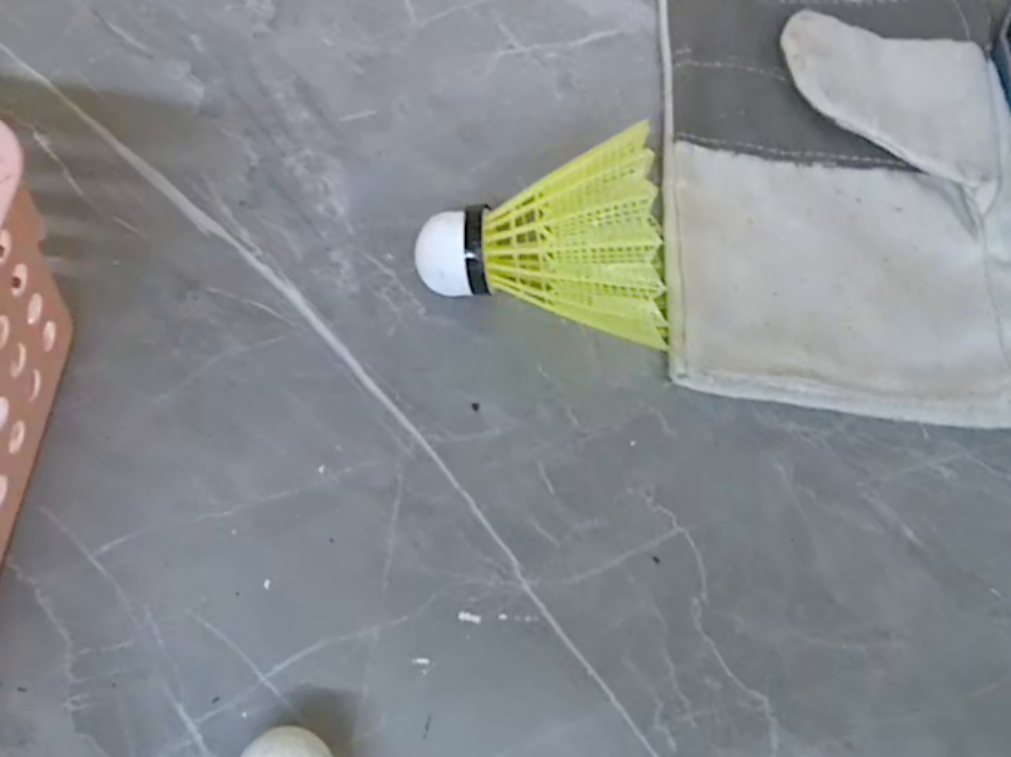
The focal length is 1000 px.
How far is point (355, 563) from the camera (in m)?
0.292
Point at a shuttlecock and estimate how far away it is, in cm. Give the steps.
Pixel: (560, 247)
Edges: (414, 251), (660, 236)
Span in the image = √((660 − 414)² + (251 − 236)²) = 246 px
Physical span ≈ 7.8 cm
Distance = focal length × physical span ÷ span in the image = 1000 × 7.8 ÷ 246 = 31.7 cm
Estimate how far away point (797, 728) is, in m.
0.274
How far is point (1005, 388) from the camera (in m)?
0.319
